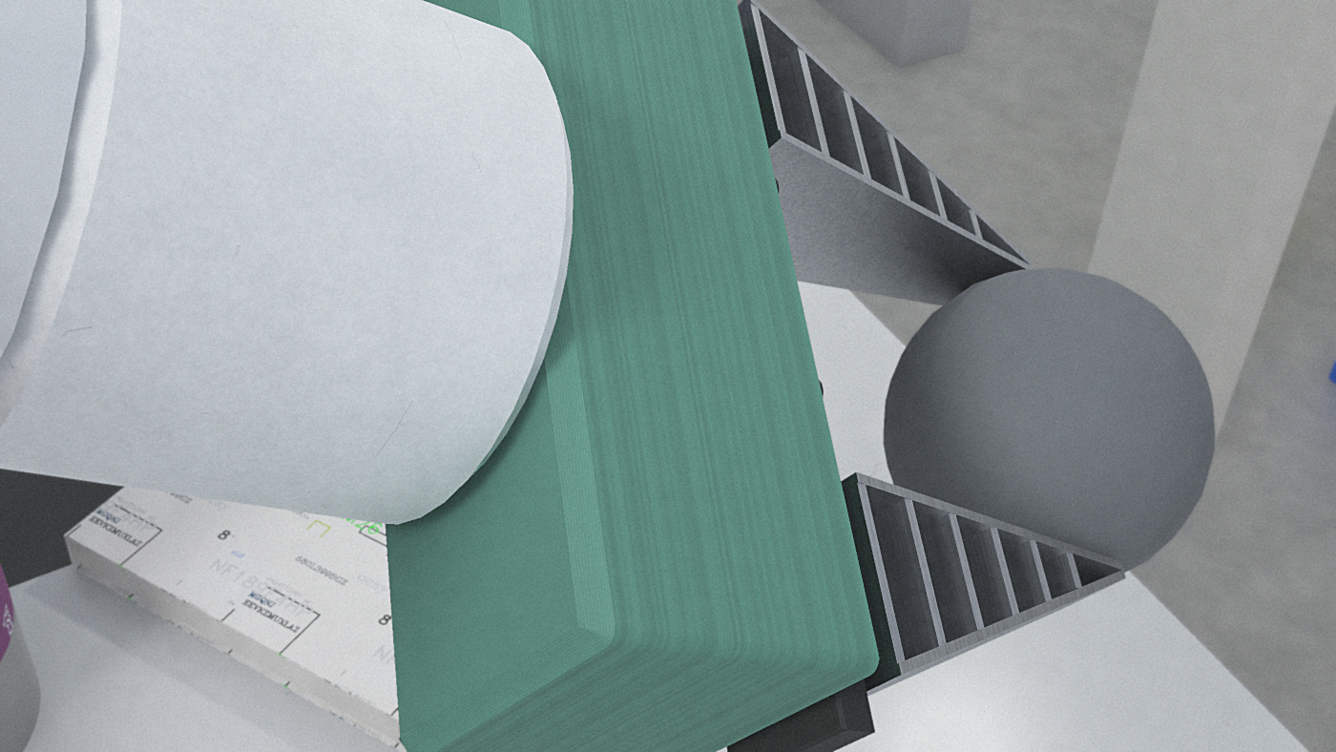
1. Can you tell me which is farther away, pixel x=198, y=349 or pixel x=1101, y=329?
Pixel x=1101, y=329.
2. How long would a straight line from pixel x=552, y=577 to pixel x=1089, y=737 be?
40.3 centimetres.
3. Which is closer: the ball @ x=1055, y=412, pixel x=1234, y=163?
The ball @ x=1055, y=412.
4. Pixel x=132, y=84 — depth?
15.8 centimetres.
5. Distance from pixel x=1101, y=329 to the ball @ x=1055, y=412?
1.7 centimetres.
